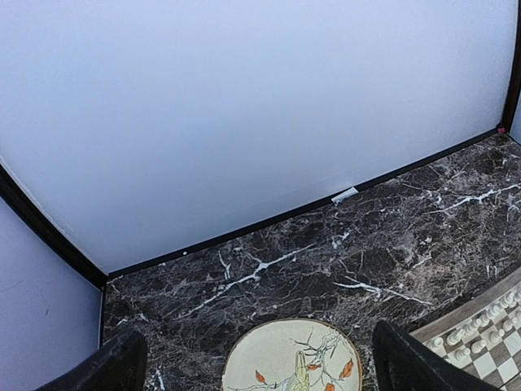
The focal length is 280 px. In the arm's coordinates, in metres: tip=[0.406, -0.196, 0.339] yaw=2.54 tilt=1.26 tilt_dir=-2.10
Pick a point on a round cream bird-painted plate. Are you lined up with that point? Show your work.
Round cream bird-painted plate: pixel (290, 354)
Where the gripper would land if it went straight down: below the picture
Gap right in the picture ≈ -0.025 m
Gap up in the picture ≈ 0.081 m
Picture right, in the arm's axes = (cos(yaw), sin(yaw)) = (cos(2.54), sin(2.54)) = (-0.824, 0.566)
Picture up, in the arm's axes = (-sin(yaw), cos(yaw)) = (-0.566, -0.824)
Move = gap right × picture right + gap up × picture up = -0.025 × (-0.824, 0.566) + 0.081 × (-0.566, -0.824) = (-0.025, -0.081) m
New position = tip + move = (0.406, -0.196) + (-0.025, -0.081) = (0.381, -0.277) m
Length of the move = √((-0.025)² + (-0.081)²) = 0.085 m
Lined up (within 0.02 m)? 0.085 ≥ 0.02, so no
